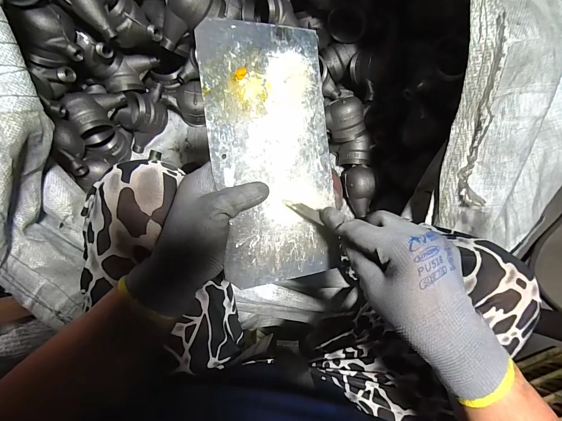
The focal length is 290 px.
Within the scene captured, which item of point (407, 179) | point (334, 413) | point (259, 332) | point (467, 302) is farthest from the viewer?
point (259, 332)

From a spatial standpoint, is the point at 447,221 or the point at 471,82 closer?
the point at 471,82

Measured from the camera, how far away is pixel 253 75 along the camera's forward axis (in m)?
0.267

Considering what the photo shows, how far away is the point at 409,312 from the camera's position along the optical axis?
0.674ft

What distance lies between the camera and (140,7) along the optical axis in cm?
57.5

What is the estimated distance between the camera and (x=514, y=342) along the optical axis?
30.7cm

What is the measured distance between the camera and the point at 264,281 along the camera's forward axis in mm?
270

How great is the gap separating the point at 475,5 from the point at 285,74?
0.247 metres

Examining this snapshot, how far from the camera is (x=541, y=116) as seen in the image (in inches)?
15.66

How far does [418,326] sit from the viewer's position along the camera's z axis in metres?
0.205

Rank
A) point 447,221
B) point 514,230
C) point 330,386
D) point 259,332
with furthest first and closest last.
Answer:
point 259,332
point 514,230
point 447,221
point 330,386

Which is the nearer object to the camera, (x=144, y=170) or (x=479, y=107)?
(x=144, y=170)

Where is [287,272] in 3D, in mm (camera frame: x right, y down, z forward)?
(6, 58, 280)

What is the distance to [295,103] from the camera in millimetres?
284

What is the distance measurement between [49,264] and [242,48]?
34.6 centimetres

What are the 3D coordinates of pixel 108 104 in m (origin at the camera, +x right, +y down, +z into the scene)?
(-0.356, -0.220, 0.611)

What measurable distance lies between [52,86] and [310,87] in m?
0.523

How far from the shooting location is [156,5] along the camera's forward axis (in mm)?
596

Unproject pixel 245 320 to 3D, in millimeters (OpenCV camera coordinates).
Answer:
(-71, 221, 590)

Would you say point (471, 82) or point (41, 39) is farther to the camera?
point (41, 39)

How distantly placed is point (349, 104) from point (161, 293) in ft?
1.758

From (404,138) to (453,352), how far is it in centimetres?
50.2

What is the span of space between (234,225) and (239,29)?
17.3 cm
